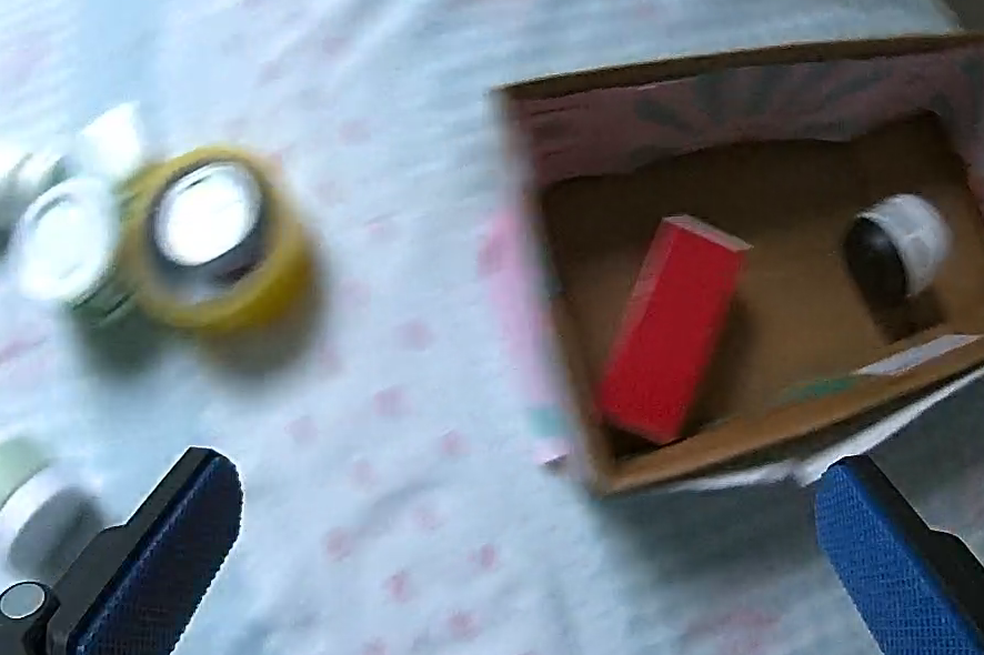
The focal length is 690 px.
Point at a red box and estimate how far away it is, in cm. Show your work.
Position in the image: (670, 332)
Opposite edges: (633, 432), (708, 225)
Apparent size = √((708 − 633)² + (432 − 225)²) = 220 px
True size ≈ 10.7 cm
Depth = focal length × true size ÷ apparent size = 690 × 10.7 ÷ 220 = 33.6 cm
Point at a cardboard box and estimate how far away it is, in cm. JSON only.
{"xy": [774, 147], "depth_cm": 39.0}
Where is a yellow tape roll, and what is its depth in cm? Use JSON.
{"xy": [274, 282], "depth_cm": 32.4}
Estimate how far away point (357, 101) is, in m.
0.385
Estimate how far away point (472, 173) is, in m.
0.378
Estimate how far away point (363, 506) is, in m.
0.324
